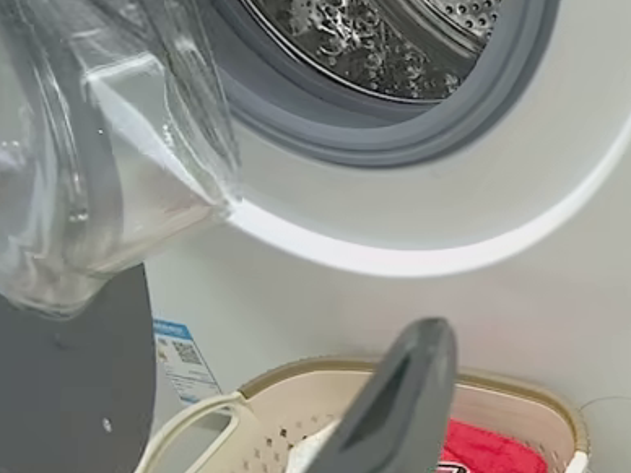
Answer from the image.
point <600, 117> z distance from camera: 45.8 cm
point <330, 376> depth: 65.8 cm
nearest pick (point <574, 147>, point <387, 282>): point <574, 147>
